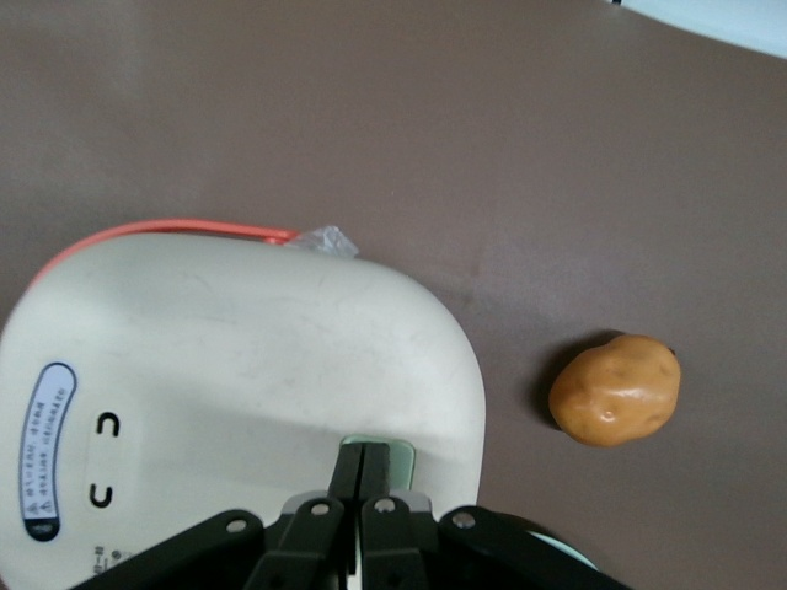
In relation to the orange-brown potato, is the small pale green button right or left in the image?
left
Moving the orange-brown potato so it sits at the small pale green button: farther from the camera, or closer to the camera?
closer
